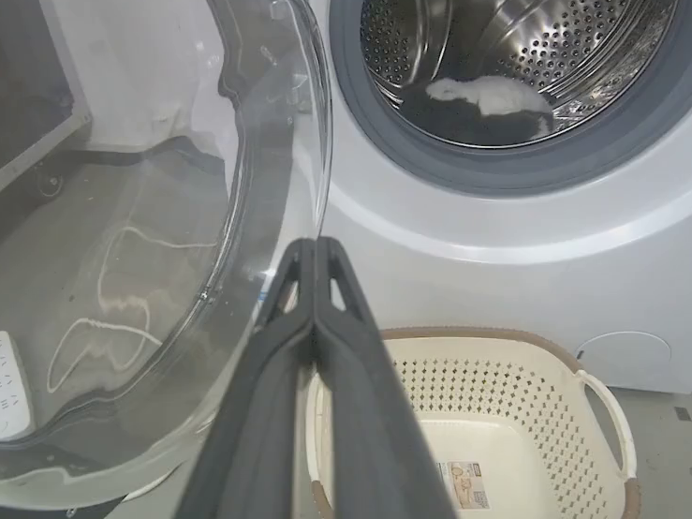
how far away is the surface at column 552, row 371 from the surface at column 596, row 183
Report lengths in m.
0.222m

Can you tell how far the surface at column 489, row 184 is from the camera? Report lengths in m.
0.489m

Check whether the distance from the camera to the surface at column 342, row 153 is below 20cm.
No

